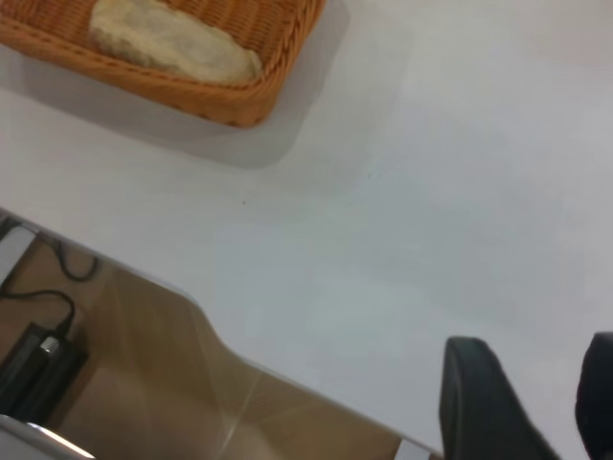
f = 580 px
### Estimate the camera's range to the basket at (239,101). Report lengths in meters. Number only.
0.384

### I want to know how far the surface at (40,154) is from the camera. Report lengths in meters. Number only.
0.468

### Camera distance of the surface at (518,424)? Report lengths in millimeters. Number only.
89

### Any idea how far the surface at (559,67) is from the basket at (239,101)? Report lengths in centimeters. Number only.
30.2

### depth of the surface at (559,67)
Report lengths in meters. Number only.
0.514

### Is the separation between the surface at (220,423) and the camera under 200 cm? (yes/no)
Yes

